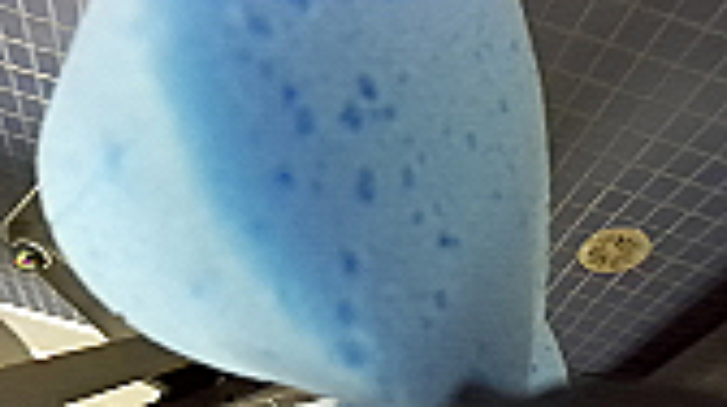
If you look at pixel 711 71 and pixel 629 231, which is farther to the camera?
pixel 629 231

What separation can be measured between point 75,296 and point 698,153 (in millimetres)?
1028

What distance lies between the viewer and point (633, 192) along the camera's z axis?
2.302 feet

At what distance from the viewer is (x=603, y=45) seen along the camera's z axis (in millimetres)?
555

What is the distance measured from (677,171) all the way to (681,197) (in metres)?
0.065

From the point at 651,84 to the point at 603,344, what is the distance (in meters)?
0.707

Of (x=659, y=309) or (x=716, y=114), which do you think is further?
(x=659, y=309)

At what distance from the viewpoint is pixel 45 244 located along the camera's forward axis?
0.503 metres

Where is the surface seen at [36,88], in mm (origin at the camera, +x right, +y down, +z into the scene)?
(-595, -222, 705)

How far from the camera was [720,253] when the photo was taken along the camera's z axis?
2.510 ft

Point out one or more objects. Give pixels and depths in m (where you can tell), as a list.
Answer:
- bright blue rectangular foam sponge (313,184)
- round brass floor drain (612,248): 0.788 m
- dark blue small-tiled floor (651,110): 0.606 m

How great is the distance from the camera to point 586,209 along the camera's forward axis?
0.736 meters

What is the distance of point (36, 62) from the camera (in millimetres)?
673

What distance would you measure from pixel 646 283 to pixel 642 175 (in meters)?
0.307

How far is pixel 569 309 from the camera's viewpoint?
915mm

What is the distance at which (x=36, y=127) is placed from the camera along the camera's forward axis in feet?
2.494

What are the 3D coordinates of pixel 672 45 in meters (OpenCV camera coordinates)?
(0.466, -0.235, 0.545)
